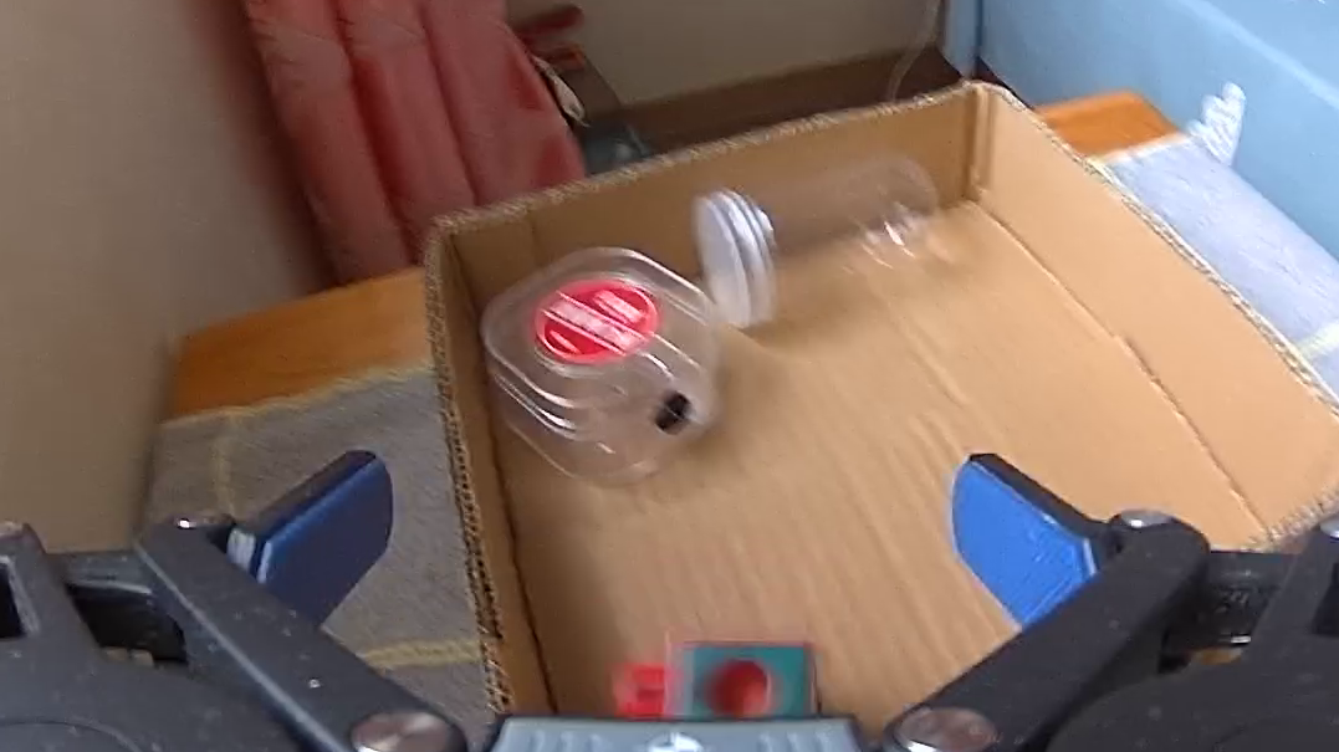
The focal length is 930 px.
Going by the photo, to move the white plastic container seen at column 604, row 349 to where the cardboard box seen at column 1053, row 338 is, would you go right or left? right
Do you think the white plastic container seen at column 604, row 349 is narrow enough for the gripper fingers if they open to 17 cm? Yes
